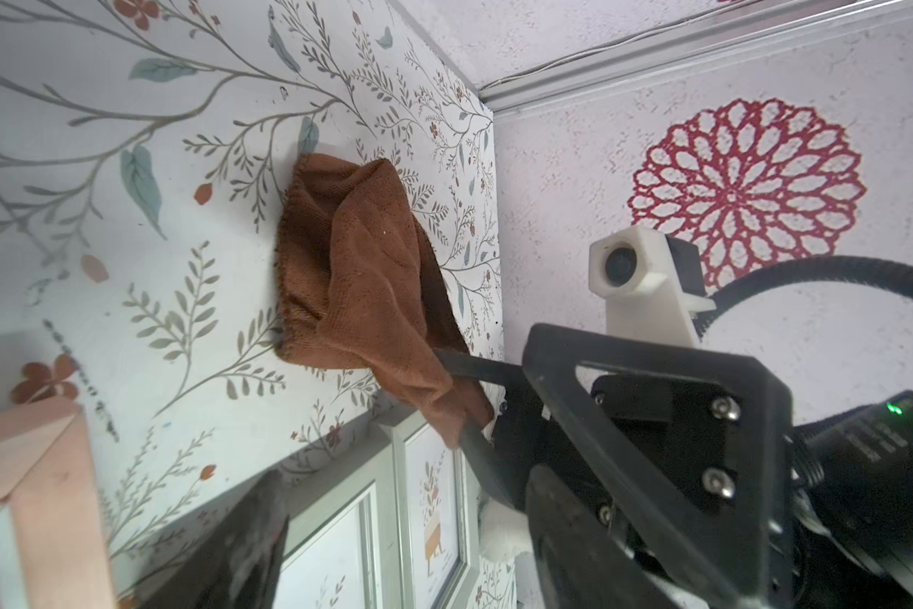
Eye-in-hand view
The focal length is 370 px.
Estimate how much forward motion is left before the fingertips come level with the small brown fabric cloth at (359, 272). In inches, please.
roughly 3.8 inches

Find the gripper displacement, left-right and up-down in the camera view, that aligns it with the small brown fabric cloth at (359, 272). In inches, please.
left: 1.1 inches; up: 0.4 inches

